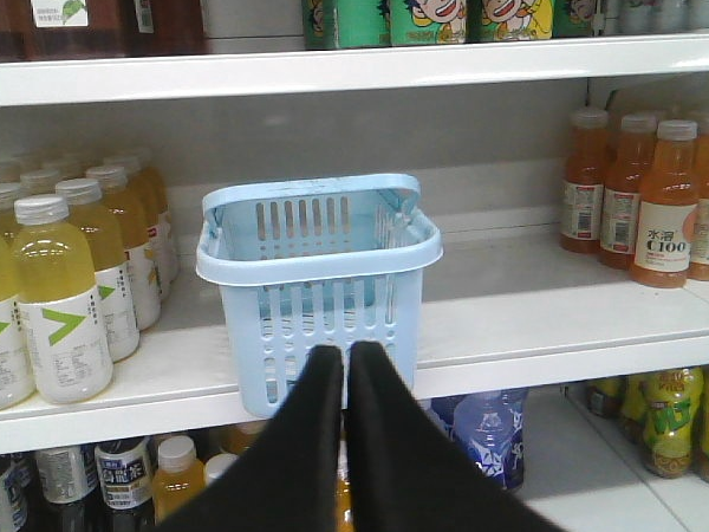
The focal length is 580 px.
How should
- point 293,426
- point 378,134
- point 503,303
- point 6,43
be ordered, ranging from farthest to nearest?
point 378,134, point 503,303, point 6,43, point 293,426

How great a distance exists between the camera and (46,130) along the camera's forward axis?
76.5cm

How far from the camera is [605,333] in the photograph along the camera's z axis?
0.620m

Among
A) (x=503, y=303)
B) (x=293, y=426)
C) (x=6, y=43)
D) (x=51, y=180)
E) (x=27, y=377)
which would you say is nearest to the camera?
(x=293, y=426)

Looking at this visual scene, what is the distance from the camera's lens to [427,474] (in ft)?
0.241

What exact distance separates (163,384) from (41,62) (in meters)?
0.302

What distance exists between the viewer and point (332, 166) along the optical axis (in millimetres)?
844

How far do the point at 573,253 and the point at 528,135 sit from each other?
0.620ft

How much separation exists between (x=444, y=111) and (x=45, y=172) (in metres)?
0.527

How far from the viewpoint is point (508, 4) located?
50.4cm

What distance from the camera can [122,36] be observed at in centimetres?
51.3

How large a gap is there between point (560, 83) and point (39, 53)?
68.7 centimetres

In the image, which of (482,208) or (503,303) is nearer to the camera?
(503,303)

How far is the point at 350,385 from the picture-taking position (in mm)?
102

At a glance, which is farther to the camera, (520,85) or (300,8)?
(520,85)

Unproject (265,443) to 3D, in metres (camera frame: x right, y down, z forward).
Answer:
(-0.012, 0.024, 0.081)

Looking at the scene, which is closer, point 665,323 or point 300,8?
point 665,323

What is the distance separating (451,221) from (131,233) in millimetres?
478

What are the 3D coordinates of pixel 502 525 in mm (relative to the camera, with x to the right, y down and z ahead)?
(15, 27, 62)

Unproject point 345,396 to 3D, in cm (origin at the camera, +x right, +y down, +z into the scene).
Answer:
(-0.2, 2.4, 10.9)

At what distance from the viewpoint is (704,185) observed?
2.286ft

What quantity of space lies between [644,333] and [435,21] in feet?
1.264

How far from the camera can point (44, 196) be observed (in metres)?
0.490
